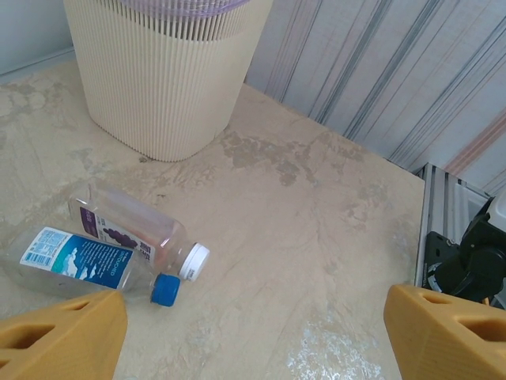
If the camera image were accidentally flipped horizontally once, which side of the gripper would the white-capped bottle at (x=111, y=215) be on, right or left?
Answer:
right
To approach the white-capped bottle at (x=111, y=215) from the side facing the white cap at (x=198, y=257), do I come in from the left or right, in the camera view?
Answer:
right
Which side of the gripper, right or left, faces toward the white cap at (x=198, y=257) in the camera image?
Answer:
left
